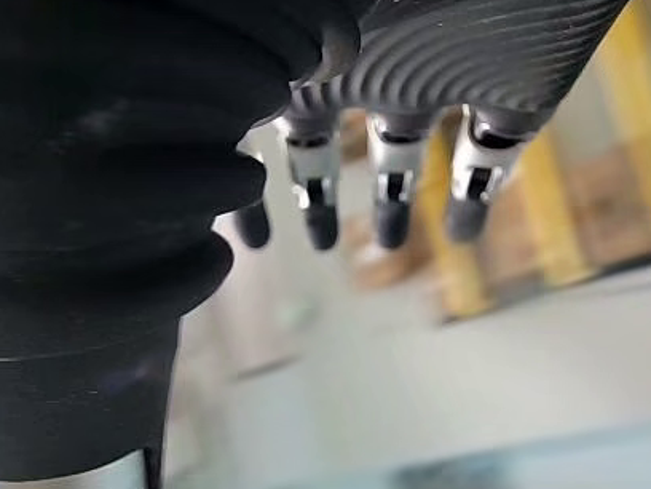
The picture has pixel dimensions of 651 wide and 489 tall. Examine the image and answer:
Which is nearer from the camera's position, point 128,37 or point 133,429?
point 128,37

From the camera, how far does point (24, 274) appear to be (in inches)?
2.51

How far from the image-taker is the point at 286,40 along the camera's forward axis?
0.214 ft

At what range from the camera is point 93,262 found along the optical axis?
67 millimetres

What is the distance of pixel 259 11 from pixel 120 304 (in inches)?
1.69

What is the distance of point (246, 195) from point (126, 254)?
2.3 centimetres

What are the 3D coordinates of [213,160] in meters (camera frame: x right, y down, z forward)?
(-0.016, -0.012, 0.073)

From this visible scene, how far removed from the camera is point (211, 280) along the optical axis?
0.09 m

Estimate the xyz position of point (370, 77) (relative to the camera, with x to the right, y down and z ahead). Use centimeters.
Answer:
(0.9, -3.2, 9.8)

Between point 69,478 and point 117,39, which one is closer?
point 117,39

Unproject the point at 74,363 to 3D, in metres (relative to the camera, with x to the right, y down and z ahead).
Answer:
(-0.040, 0.019, 0.076)

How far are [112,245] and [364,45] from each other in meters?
0.05

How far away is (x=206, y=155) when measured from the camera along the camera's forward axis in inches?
2.82

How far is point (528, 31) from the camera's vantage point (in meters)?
0.09

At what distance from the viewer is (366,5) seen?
0.239ft

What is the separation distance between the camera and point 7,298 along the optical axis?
6.3 centimetres

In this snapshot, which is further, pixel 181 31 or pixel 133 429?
pixel 133 429

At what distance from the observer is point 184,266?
8.1 cm
